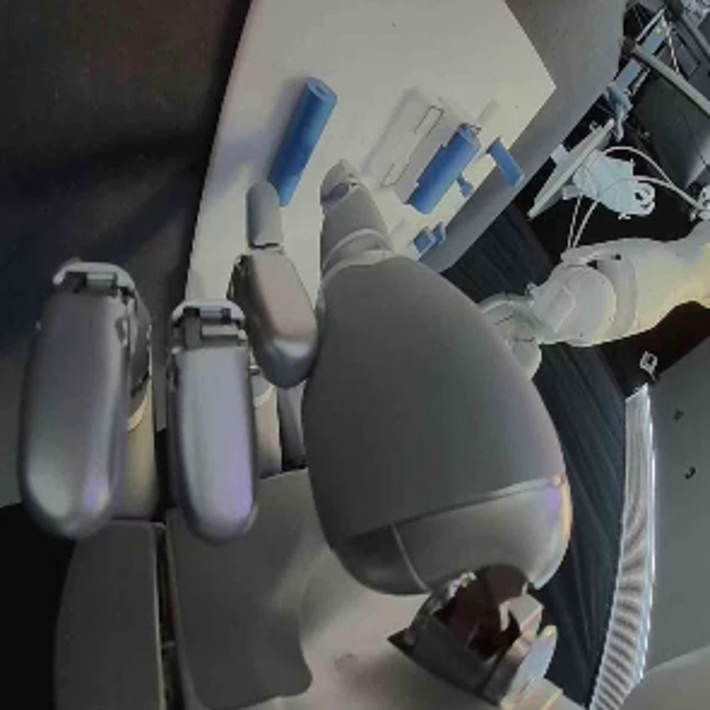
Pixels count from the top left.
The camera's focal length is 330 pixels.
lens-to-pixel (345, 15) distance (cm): 9.2
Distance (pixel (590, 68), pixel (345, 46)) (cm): 48.4
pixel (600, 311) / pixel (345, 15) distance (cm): 44.1
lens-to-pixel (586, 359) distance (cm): 229.1
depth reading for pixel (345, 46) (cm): 10.5
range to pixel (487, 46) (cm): 15.7
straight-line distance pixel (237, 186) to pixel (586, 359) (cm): 290.1
